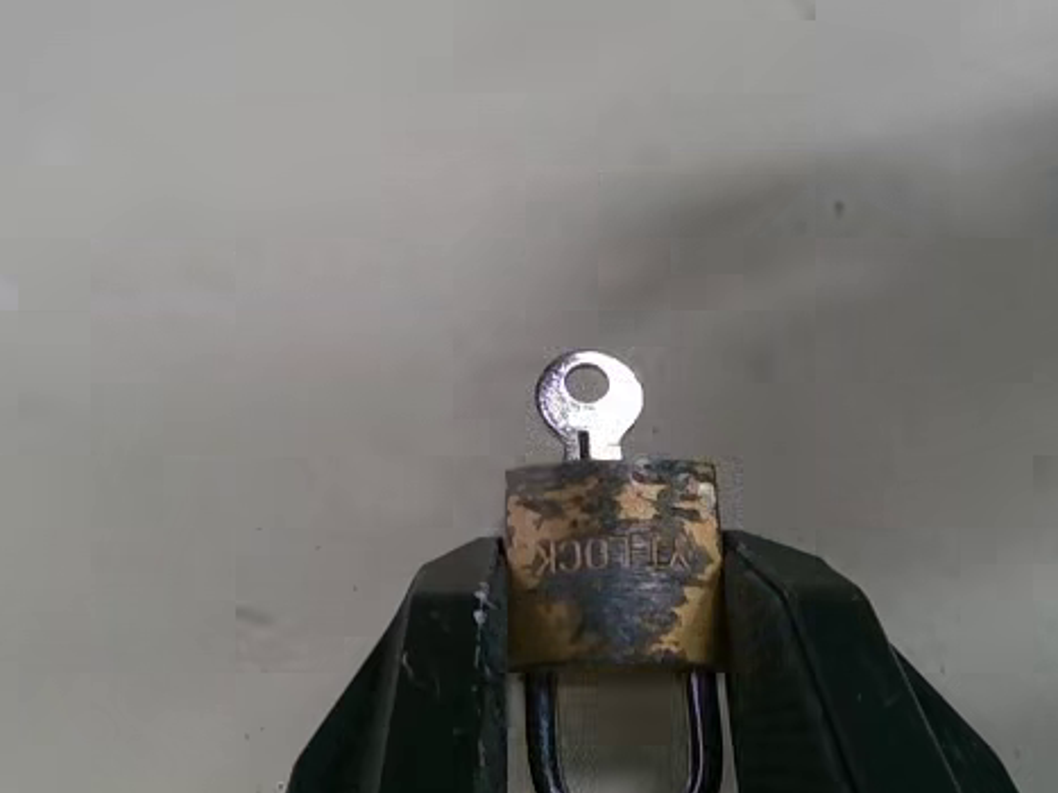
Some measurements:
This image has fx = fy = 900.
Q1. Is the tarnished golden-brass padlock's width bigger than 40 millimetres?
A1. Nope.

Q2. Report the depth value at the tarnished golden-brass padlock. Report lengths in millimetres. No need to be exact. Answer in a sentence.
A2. The camera sees the tarnished golden-brass padlock at a depth of 92 millimetres.

